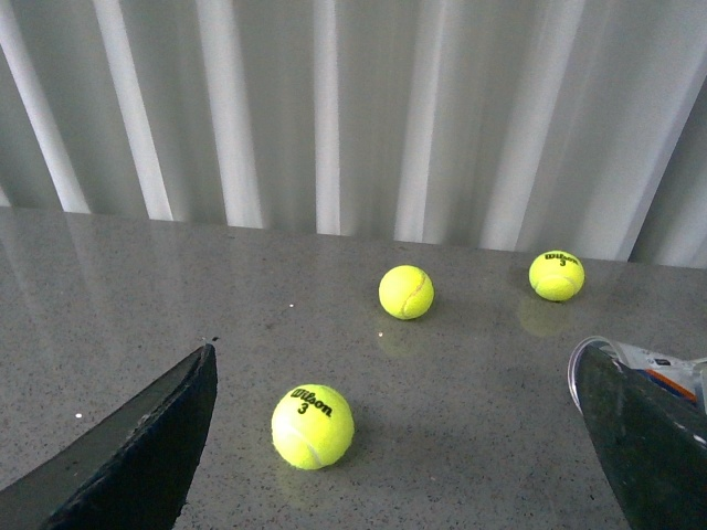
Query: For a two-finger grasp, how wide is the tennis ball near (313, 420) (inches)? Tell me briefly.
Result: Just about 2.6 inches.
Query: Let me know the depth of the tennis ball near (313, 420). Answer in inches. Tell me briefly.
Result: That's 13.7 inches.
